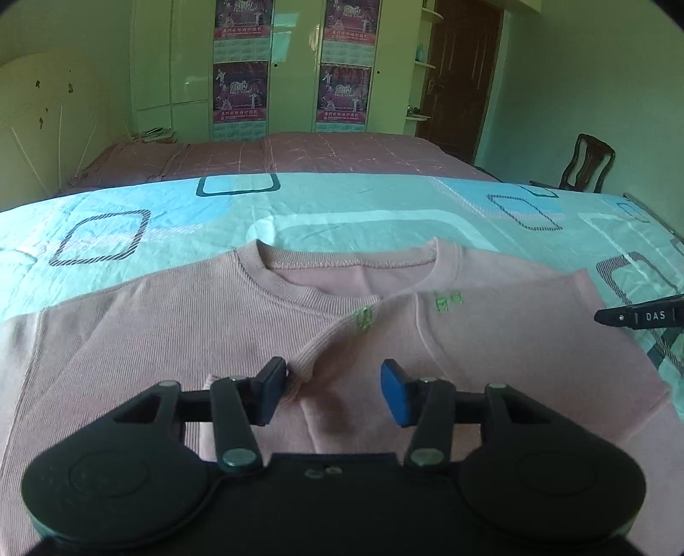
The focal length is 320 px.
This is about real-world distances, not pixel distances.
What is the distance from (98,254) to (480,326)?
1.145 feet

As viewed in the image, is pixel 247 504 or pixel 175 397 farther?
pixel 175 397

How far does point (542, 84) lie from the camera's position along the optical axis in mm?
2046

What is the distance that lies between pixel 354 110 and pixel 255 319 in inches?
95.59

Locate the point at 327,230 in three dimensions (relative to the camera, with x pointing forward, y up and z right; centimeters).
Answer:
(31.9, 6.0, -0.9)

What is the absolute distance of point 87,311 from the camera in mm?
184

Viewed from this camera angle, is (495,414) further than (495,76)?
No

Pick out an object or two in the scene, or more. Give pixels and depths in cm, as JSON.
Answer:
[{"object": "sleeve cuff", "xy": [306, 366], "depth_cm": 16.3}, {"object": "green embroidery", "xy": [447, 299], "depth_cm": 23.8}, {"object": "posters", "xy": [240, 92], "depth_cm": 187.7}, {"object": "pink sweater", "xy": [180, 325], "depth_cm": 18.9}, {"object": "patterned bedsheet", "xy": [342, 205], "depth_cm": 36.8}]

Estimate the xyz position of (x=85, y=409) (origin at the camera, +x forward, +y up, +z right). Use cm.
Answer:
(12.8, -6.7, -14.1)

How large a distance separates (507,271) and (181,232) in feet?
1.079

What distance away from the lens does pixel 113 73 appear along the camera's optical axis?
1.214m

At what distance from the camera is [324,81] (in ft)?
6.488

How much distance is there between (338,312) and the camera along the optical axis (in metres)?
0.213

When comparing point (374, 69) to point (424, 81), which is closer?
point (374, 69)

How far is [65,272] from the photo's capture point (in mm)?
221

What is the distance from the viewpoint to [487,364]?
0.191 m

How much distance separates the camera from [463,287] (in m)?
0.255

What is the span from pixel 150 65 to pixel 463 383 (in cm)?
252.1
